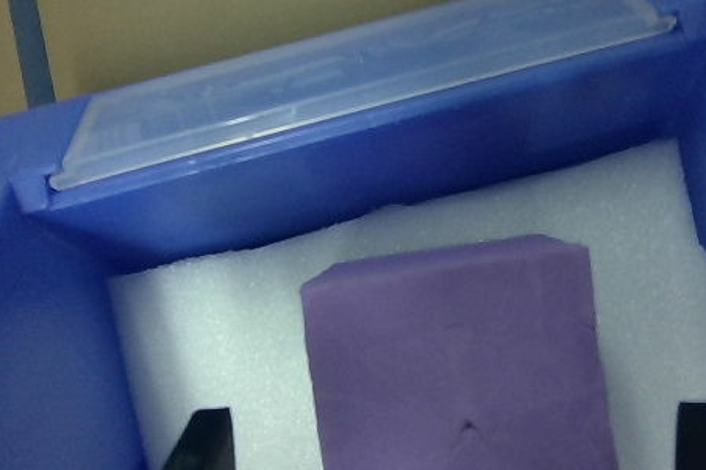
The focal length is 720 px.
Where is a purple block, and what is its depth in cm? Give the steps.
Position in the image: (459, 383)
Edge pixels: (317, 421), (603, 382)
Apparent span = √((603 - 317)² + (421 - 382)²) = 289 px
Actual span ≈ 5.8 cm
Distance from the camera = focal length × actual span / apparent span = 720 × 5.8 / 289 = 14.4 cm
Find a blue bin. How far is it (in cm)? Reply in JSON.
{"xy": [358, 163], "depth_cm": 18.9}
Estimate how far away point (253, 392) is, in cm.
20.3
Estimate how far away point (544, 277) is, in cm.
14.5
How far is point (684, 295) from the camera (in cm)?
20.4
